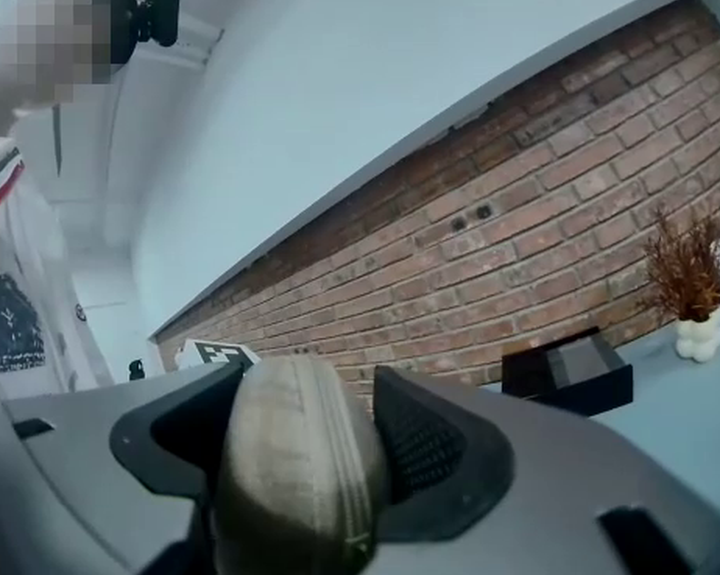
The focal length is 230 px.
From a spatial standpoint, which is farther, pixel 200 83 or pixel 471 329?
pixel 200 83

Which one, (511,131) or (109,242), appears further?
(109,242)

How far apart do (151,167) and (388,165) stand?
7.995ft

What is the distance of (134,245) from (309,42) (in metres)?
3.357

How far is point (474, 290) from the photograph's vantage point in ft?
2.058

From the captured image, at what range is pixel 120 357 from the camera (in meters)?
2.217

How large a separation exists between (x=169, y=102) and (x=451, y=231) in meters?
2.212

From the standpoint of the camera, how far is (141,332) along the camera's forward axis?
248.1cm

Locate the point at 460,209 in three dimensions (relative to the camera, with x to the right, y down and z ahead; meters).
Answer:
(0.274, -0.200, 0.601)

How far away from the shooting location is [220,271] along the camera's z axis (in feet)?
3.457

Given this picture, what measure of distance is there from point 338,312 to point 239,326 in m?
0.786

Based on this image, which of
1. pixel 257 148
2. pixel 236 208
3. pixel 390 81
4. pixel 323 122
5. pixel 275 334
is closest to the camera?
pixel 390 81

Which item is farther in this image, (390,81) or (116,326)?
(116,326)

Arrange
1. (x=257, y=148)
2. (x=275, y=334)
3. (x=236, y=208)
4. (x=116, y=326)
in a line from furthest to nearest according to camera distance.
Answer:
(x=116, y=326), (x=275, y=334), (x=236, y=208), (x=257, y=148)

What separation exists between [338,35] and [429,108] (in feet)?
1.416

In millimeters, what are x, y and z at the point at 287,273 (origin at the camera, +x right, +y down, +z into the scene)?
(-316, -58, 995)

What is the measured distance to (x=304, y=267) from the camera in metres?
0.935

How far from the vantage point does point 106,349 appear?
6.859 feet

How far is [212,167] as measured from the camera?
0.953 metres

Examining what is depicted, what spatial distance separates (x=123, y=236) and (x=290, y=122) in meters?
3.711

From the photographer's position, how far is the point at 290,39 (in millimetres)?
573

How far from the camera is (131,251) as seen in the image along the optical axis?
2393 millimetres

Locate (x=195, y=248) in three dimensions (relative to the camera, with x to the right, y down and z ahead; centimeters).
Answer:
(-98.2, -21.4, 118.2)
